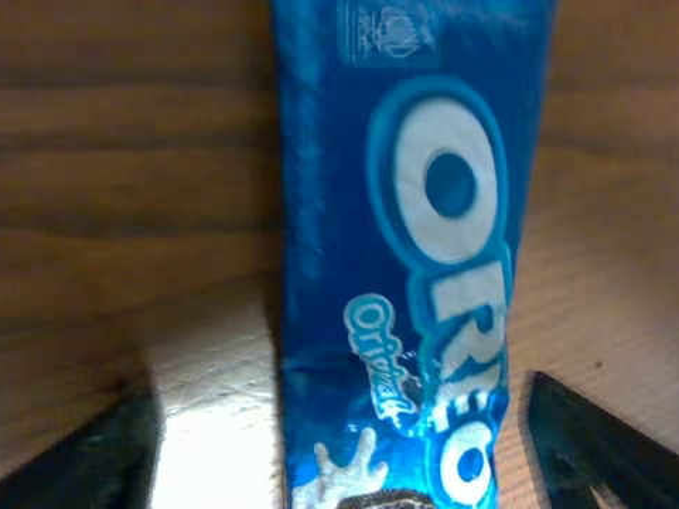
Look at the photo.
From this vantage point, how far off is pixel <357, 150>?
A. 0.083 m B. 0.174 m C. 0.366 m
A.
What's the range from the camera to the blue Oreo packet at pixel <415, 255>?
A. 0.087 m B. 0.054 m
A.
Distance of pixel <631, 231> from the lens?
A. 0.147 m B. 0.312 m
A.
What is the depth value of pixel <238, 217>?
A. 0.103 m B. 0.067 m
A.
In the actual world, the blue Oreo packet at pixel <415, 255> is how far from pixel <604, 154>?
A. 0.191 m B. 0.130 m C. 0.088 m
C.
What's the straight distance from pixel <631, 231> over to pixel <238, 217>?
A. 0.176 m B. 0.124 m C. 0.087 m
B.
